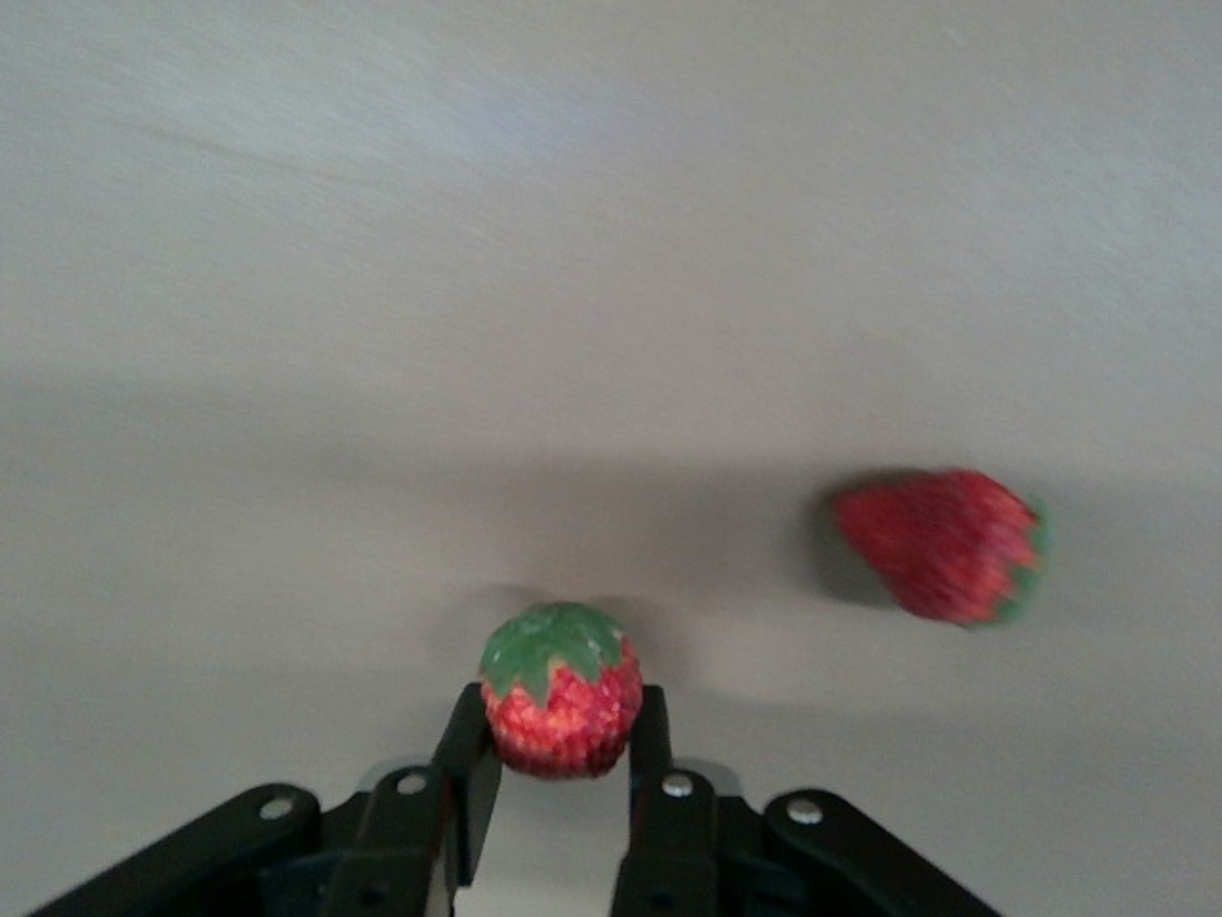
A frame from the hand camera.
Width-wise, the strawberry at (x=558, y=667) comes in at 1.2 inches.
